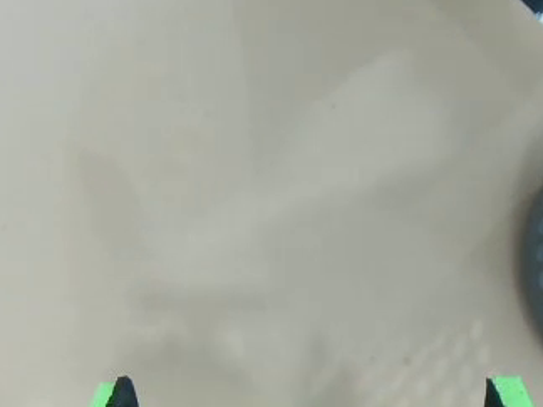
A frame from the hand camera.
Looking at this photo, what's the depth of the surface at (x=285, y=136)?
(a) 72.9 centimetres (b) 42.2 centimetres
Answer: b
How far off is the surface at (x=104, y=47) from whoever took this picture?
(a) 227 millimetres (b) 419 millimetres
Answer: b
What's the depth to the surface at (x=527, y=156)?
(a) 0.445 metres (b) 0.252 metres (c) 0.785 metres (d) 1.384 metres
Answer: a
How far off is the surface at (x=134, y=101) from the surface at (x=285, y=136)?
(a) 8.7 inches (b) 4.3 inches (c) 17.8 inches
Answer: b
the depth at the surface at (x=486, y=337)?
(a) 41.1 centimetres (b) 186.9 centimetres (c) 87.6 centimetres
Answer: a
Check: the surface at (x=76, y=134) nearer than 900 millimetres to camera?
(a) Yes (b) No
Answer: a
